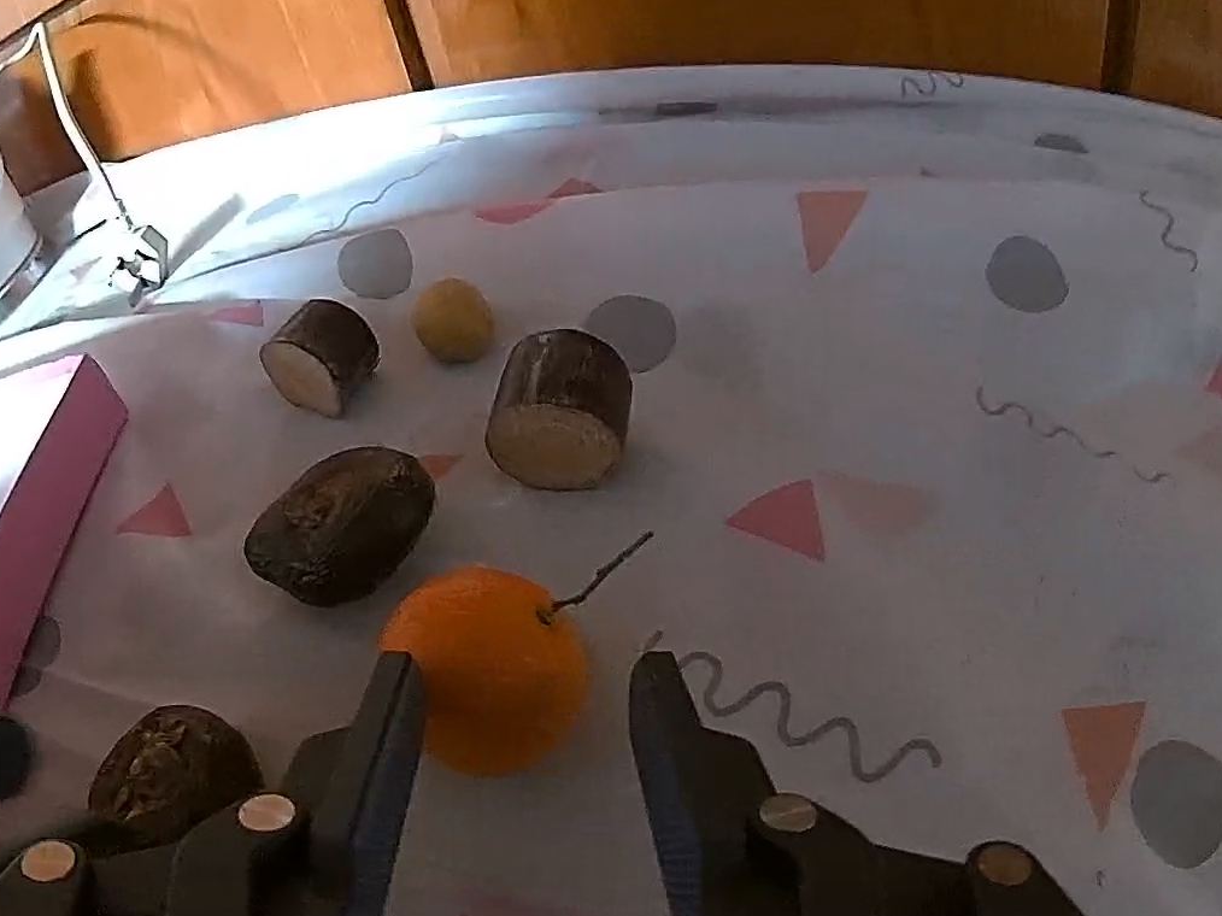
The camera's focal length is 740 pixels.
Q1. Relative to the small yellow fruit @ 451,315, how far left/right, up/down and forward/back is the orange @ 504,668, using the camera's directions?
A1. Right: 0.020 m, down: 0.084 m, back: 0.105 m

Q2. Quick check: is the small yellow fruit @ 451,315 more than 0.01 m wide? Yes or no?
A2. Yes

